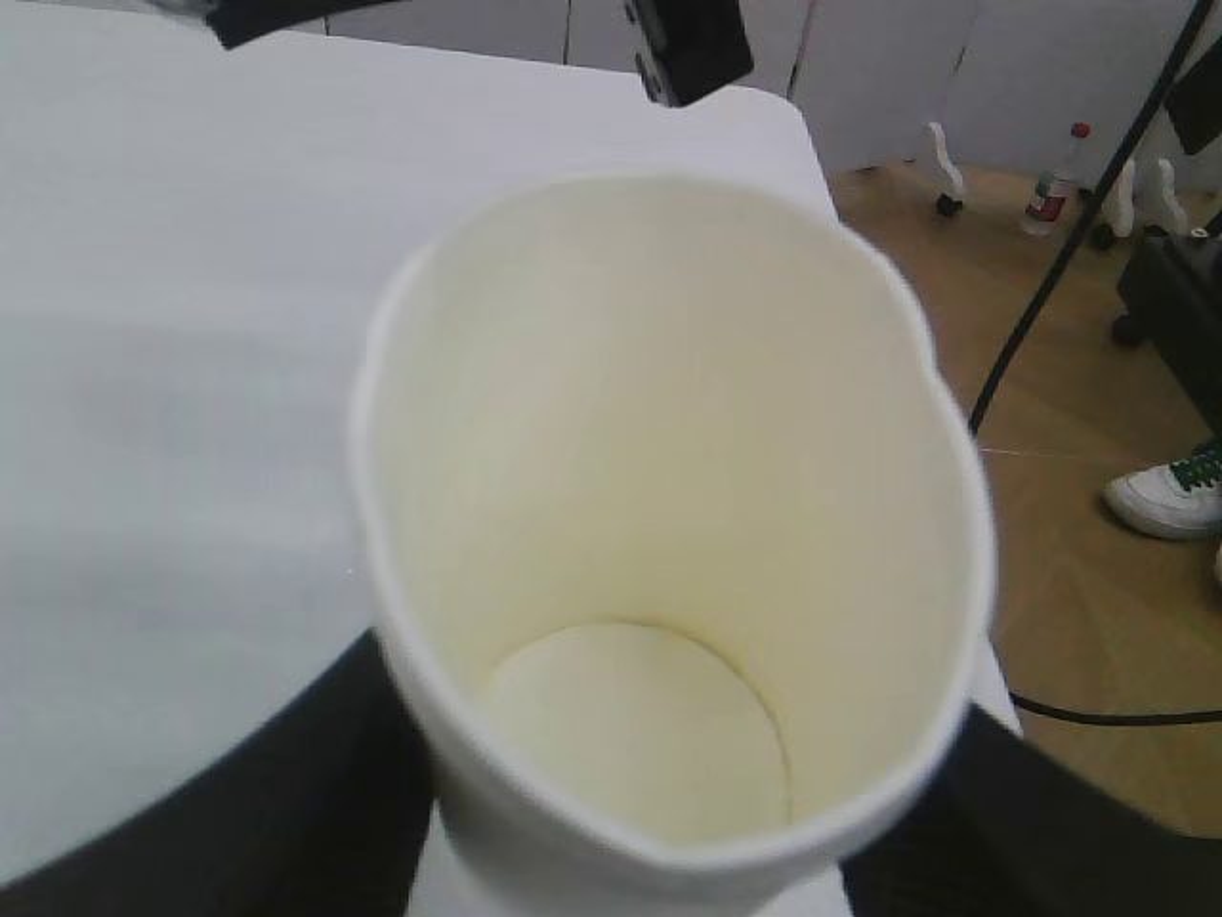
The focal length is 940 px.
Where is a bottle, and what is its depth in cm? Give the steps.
Pixel: (1058, 182)
Endpoints: (1030, 234), (1085, 125)
Size in pixels = √((1085 - 1030)² + (234 - 125)²) = 122 px
Real size ≈ 24.0 cm
Distance from the camera = focal length × real size / size in pixels = 940 × 24.0 / 122 = 184.9 cm
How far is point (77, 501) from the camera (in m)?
0.251
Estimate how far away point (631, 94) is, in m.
0.483
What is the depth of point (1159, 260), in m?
0.328
